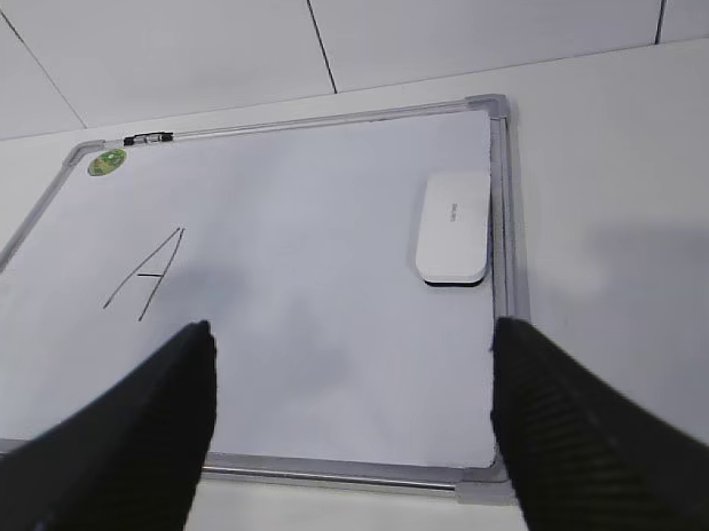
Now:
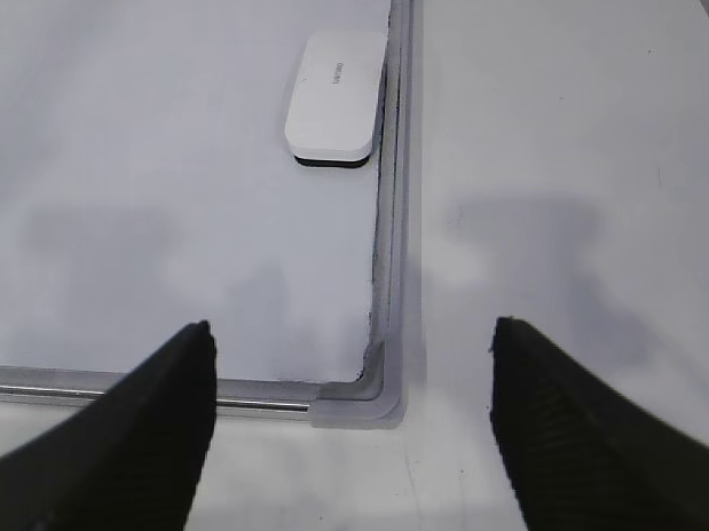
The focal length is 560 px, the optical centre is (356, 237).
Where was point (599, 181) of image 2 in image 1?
[685, 287]
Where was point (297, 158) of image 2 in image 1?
[426, 281]
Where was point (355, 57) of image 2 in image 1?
[465, 196]
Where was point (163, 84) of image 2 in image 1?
[317, 224]
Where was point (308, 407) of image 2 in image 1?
[455, 488]
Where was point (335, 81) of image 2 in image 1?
[451, 219]
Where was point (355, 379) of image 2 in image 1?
[489, 465]
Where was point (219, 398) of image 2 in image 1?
[386, 479]
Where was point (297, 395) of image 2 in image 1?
[445, 477]
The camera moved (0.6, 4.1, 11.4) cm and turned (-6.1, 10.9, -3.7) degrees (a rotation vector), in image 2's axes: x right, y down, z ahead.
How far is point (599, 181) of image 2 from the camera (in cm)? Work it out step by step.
In image 1: (685, 287)
Lens distortion: small
Without the rotation = (685, 287) rotated by (6.1, -10.9, 3.7) degrees = (552, 241)
Disparity in y = 241 − 181 = 60 px
Pixels from centre = 241 − 237 = 4 px
Depth = (focal length × move down − pixels from centre × move ahead) ÷ disparity = (560 × 4.1 − 4 × 11.4) ÷ 60 = (2296 − 45.6) ÷ 60 = 2250.4 ÷ 60 = 37.5 cm
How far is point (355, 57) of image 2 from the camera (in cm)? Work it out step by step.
In image 1: (465, 196)
Lens distortion: small
Without the rotation = (465, 196) rotated by (6.1, -10.9, 3.7) degrees = (362, 140)
Disparity in y = 140 − 57 = 83 px
Pixels from centre = 140 − 237 = -97 px
Depth = (focal length × move down − pixels from centre × move ahead) ÷ disparity = (560 × 4.1 − (-97) × 11.4) ÷ 83 = (2296 − (-1105.8)) ÷ 83 = 3401.8 ÷ 83 = 41.0 cm
